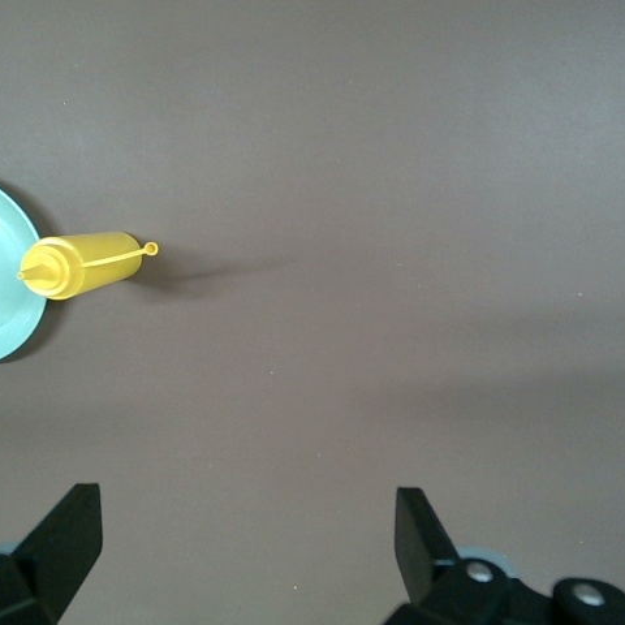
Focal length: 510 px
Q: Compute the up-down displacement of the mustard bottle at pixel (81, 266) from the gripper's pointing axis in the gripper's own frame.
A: Up by 7.1 cm
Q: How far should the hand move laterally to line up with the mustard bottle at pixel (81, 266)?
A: Left by 14.3 cm
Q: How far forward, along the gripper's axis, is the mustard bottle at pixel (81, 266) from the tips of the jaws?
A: About 23.1 cm
